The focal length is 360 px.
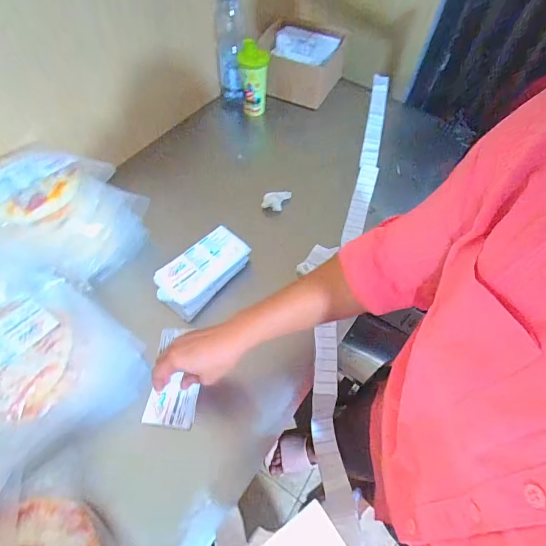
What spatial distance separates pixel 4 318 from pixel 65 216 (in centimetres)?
16.3

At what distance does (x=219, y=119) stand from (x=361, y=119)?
1.348 feet

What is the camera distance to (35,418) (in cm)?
43.6

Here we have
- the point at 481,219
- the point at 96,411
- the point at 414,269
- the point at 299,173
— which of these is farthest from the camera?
the point at 299,173

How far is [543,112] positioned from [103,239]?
0.587 metres

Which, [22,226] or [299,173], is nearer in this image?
[22,226]

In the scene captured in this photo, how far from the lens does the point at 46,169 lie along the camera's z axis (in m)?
0.528

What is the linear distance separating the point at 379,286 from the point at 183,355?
233mm

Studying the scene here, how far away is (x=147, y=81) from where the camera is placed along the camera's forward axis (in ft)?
2.746

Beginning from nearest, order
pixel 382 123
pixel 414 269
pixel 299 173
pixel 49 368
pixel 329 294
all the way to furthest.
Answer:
pixel 414 269
pixel 329 294
pixel 49 368
pixel 382 123
pixel 299 173

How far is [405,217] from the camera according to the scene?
38.6cm

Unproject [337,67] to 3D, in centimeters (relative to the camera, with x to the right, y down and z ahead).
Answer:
(17.8, -56.8, 98.9)

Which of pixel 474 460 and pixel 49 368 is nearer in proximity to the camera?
pixel 474 460

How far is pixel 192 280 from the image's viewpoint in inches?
22.83

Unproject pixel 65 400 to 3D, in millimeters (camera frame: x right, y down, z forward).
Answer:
(-270, 166, 465)

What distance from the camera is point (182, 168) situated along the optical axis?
95.2cm

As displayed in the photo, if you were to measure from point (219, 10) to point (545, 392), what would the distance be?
32.97 inches

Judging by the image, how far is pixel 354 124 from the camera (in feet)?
3.337

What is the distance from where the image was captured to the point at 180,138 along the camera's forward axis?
88.6cm

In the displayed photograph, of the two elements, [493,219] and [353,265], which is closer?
[493,219]

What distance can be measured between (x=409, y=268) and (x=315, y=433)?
13.27 inches

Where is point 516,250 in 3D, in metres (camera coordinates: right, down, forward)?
(0.141, -0.013, 0.206)

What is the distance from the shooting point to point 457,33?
101.6 centimetres
